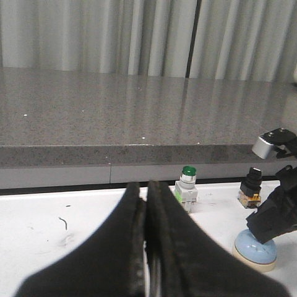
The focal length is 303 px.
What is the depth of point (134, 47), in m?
1.117
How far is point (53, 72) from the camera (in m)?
1.073
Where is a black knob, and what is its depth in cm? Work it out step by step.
Pixel: (252, 187)
Edges: (248, 208), (251, 168)
Apparent size = √((251 − 248)² + (208 − 168)²) = 40 px
Physical size ≈ 7.7 cm
Depth = focal length × physical size / apparent size = 303 × 7.7 / 40 = 58.3 cm
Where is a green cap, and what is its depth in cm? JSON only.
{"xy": [189, 170], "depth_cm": 52.4}
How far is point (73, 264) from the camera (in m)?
0.065
